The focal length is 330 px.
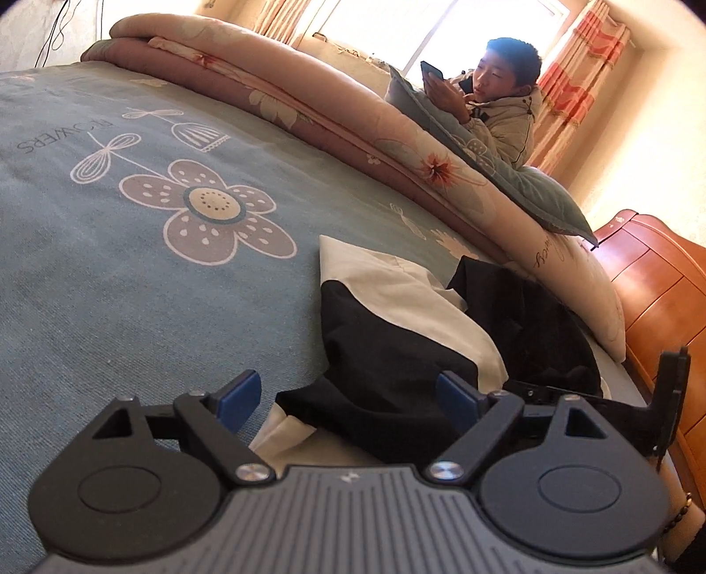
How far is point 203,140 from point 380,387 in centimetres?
39.2

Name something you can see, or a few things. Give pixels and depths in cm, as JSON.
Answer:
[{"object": "grey-blue bedsheet", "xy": [110, 287], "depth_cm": 15.6}, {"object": "black-and-cream garment", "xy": [388, 353], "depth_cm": 19.3}, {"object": "printed flower", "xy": [212, 212], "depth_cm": 26.9}, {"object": "rolled pink floral quilt", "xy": [353, 128], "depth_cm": 64.8}, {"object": "grey pillow", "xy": [529, 194], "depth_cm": 70.6}, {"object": "person", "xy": [498, 110], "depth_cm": 77.9}]

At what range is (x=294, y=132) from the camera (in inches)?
26.02

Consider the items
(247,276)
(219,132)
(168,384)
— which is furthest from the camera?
(219,132)

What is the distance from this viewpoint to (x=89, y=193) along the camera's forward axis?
19.6 cm

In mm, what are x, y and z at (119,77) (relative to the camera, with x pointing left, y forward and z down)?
(503, 462, -485)

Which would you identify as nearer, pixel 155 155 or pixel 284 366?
pixel 284 366

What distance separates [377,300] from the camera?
10.20 inches

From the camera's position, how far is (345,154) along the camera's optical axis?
0.681 meters

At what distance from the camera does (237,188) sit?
325 mm

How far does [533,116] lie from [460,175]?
1.431 feet

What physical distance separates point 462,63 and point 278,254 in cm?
235.6

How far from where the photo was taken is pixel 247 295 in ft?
0.720

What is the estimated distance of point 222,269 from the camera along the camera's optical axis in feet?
0.738

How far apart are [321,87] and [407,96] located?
0.214 m

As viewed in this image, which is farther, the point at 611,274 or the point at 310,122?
the point at 611,274

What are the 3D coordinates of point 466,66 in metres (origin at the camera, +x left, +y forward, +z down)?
(-0.815, 1.786, -1.629)

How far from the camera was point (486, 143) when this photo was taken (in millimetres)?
751
